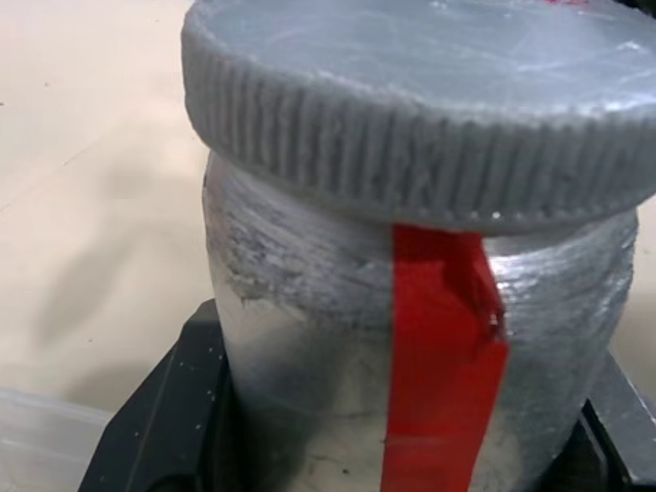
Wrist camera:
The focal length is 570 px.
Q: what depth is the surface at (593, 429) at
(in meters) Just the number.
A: 0.062
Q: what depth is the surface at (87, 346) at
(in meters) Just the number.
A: 0.257
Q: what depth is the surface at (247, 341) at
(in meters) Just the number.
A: 0.061
